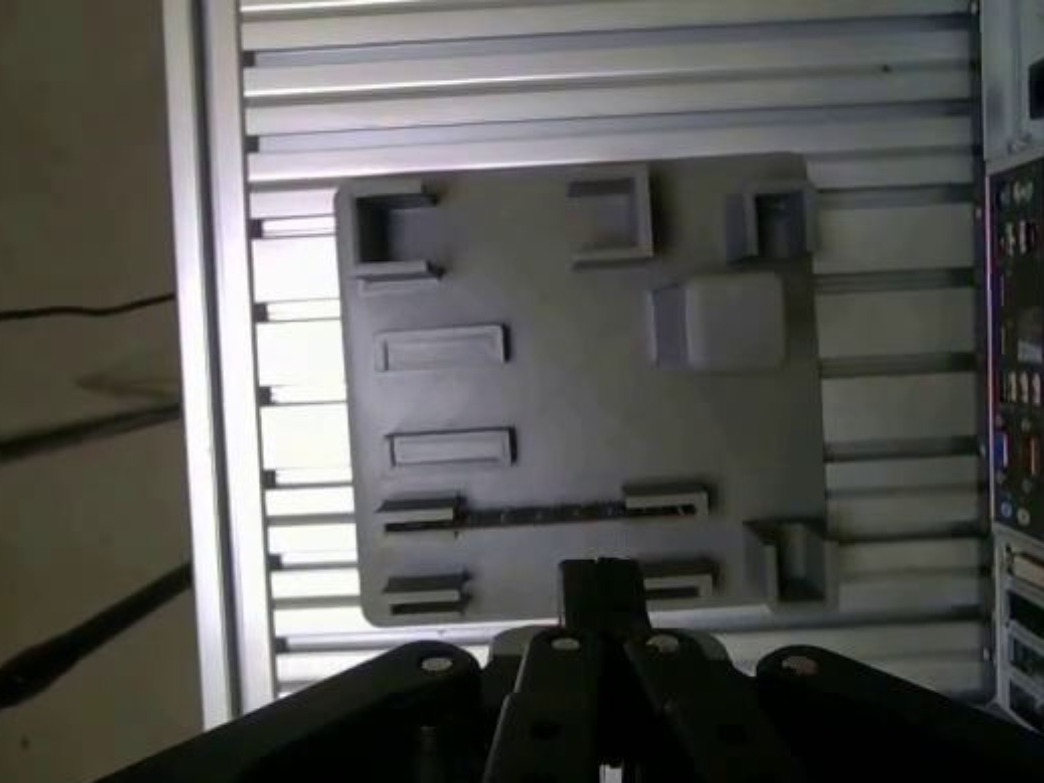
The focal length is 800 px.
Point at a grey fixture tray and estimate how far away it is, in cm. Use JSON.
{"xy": [584, 349], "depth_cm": 36.4}
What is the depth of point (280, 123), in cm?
37.3
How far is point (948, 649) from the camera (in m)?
0.370
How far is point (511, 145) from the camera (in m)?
0.370
